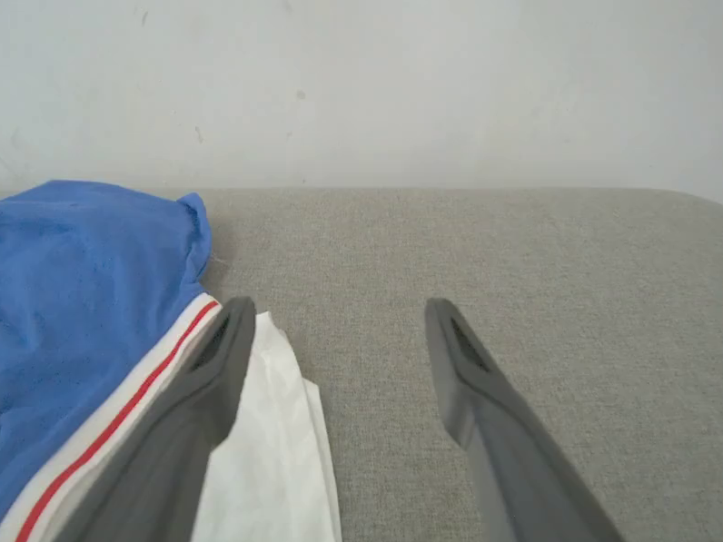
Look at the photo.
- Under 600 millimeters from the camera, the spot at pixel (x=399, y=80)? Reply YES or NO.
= YES
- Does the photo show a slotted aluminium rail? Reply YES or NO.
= NO
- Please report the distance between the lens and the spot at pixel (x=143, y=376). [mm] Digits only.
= 231
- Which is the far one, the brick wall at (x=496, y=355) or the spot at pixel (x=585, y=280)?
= no brick wall in view
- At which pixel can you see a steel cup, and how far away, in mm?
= not in this picture
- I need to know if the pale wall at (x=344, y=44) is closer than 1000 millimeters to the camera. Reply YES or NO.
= YES
